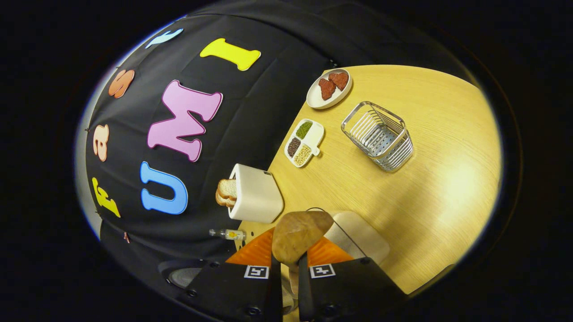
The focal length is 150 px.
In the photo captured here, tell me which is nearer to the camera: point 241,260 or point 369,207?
point 241,260

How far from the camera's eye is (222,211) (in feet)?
2.33

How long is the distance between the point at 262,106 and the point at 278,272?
66.8 centimetres

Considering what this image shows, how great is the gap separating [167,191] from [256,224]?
1.673ft

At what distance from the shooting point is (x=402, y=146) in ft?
0.54

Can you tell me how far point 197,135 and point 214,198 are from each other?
37.0 cm

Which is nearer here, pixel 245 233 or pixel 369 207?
pixel 369 207

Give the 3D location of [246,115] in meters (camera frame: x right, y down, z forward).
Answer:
(-0.183, -0.252, 0.593)

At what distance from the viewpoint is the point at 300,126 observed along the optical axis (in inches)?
19.69

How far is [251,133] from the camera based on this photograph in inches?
24.89

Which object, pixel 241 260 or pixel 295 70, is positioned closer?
pixel 241 260

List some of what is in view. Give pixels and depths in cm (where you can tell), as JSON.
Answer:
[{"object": "chopstick holder", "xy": [378, 135], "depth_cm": 23.4}, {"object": "clear rice container", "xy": [356, 235]}, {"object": "wooden spoon", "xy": [297, 235], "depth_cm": 8.2}]

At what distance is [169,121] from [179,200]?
450mm

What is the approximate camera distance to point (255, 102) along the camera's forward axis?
23.02 inches

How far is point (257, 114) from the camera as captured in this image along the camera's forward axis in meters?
0.61

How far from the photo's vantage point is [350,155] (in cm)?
30.6

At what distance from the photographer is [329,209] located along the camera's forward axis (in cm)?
31.2

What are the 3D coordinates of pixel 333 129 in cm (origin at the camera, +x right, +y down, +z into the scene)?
(12.9, -11.1, 37.6)
